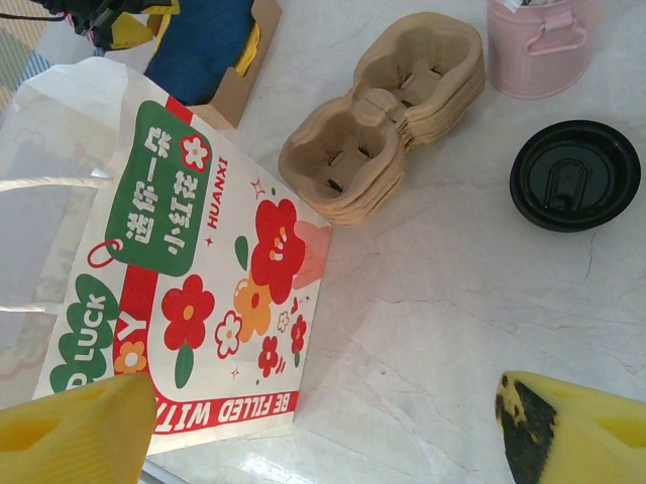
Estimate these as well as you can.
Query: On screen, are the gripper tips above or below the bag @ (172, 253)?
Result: Below
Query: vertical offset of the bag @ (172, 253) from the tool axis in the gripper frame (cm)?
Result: Down 3.5 centimetres
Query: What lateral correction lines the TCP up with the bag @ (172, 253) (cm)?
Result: Left 8.8 centimetres
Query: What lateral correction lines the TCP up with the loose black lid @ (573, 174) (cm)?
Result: Right 21.3 centimetres
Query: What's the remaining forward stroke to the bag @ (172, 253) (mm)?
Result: 137 millimetres
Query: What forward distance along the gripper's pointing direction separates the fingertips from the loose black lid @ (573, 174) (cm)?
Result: 25.7 centimetres
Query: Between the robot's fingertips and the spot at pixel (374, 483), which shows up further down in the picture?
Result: The spot at pixel (374, 483)
